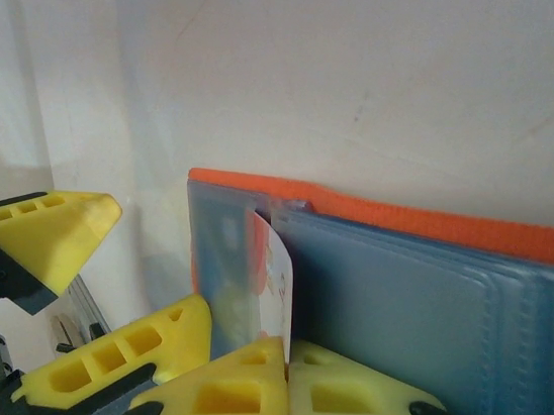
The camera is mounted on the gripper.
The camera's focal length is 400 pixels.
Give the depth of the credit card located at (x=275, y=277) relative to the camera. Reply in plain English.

From the viewpoint of this photo, the credit card located at (x=275, y=277) is 10.3 cm away.

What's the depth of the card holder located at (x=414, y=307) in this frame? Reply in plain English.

Relative to the camera, the card holder located at (x=414, y=307) sits at a depth of 7.2 cm.

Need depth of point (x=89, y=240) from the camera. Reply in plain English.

Measured from the camera, point (x=89, y=240) is 21.9 cm away.

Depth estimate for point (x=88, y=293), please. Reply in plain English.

From the lens, point (x=88, y=293) is about 47.0 cm away.

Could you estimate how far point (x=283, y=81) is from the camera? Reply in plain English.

The distance from the camera to point (x=283, y=81) is 10.2 cm.

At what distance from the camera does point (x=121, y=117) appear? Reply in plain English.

The depth of point (x=121, y=117) is 22.6 cm.

